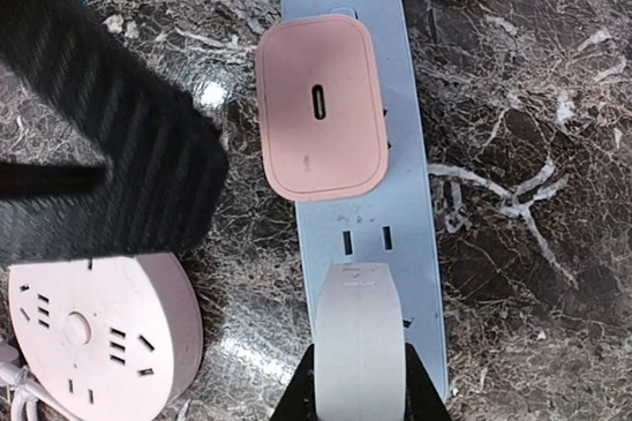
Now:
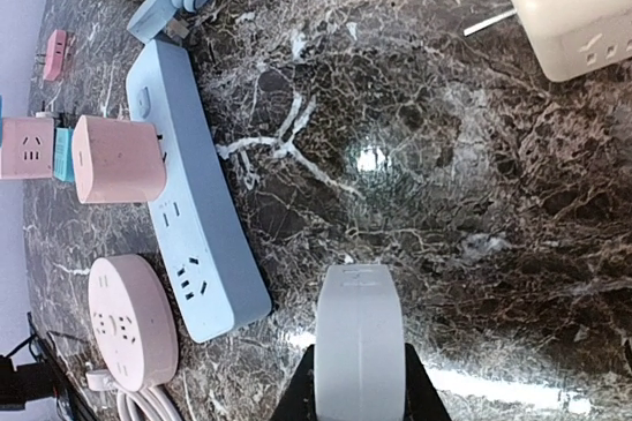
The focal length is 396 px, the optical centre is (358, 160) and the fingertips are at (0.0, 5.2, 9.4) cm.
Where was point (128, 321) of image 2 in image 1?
[143, 343]
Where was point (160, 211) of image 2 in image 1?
[338, 225]
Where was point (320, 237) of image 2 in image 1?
[523, 310]
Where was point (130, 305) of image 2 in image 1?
[166, 327]
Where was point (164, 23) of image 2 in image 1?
out of view
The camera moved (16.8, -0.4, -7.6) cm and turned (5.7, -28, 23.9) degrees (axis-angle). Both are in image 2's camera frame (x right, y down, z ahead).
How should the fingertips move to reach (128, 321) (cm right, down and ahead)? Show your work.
Same point in image 1: (143, 343)
Lens distortion: too large to triangulate
Estimated depth ≈ 21.1 cm
Right of the camera ≈ -14.8 cm
Down from the camera ≈ 10.4 cm
Offset = (right, down, depth) - fingertips = (-14.8, 10.4, 21.1) - (0.0, 5.2, 9.4) = (-14.8, 5.2, 11.7) cm
Would closing now pinch that exact spot? no
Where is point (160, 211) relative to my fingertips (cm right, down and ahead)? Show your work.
Same point in image 1: (338, 225)
Lens distortion: large, but it mostly cancels out here
Corrected for the turn = (338, 225) rotated by (-5.7, 28, -23.9) degrees = (583, 235)
Shift in x = 583 - 160 = 423 px
Pixels from centre = 583 - 358 = 225 px
Depth = (focal length × move right - pixels from centre × move ahead) / shift = (396 × 16.8 - 225 × (-7.6)) / 423 = (6652.8 - (-1710)) / 423 = 8362.8 / 423 = 19.8 cm
Right of the camera ≈ -10.9 cm
Down from the camera ≈ 2.8 cm
Offset = (right, down, depth) - fingertips = (-10.9, 2.8, 19.8) - (0.0, 5.2, 9.4) = (-10.9, -2.4, 10.4) cm
Would closing now pinch that exact spot? no
